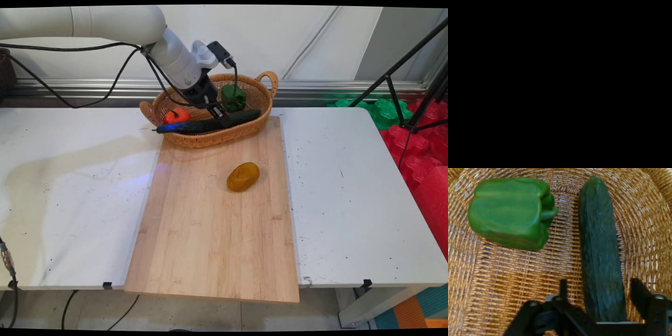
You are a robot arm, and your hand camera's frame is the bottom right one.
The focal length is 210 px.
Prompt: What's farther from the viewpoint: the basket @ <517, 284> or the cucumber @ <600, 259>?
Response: the basket

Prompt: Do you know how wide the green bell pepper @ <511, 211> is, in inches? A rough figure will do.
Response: approximately 3 in

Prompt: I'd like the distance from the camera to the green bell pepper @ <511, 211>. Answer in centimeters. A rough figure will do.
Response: approximately 20 cm

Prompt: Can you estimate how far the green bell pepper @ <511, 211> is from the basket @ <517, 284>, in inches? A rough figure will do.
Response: approximately 4 in

